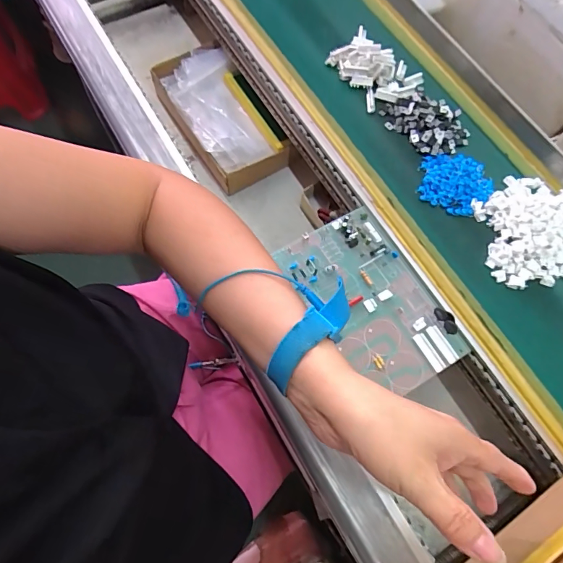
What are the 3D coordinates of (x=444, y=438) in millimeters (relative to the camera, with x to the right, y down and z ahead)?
(91, 88, 234)

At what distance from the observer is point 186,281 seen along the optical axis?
12.73 inches

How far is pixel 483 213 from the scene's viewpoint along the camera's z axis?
0.454 meters

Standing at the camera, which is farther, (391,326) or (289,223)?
(289,223)

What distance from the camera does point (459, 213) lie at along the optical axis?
455 millimetres

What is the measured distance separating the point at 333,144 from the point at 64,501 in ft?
1.392

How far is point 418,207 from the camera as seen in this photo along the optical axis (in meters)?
0.460

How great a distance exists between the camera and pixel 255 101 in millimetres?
611

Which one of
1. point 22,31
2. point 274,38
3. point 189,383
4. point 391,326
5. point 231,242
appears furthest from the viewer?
point 22,31

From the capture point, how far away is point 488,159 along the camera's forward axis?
0.487m

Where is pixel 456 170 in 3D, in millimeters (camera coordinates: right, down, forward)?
(195, -123, 464)

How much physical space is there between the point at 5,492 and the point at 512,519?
14.52 inches

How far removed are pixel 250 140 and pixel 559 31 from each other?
1.314ft

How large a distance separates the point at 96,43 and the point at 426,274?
1.598 feet

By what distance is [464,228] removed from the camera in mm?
450

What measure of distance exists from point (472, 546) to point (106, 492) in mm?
210

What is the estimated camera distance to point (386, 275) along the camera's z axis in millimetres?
442

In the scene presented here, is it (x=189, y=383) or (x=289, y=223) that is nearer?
(x=189, y=383)

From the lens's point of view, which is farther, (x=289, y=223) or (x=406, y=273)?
(x=289, y=223)

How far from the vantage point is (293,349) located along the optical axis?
256 millimetres

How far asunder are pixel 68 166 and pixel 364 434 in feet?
0.880

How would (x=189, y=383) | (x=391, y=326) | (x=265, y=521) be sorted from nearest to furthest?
(x=391, y=326) < (x=189, y=383) < (x=265, y=521)

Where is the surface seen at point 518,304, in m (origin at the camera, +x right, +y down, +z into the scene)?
(0.238, 0.023, 0.420)
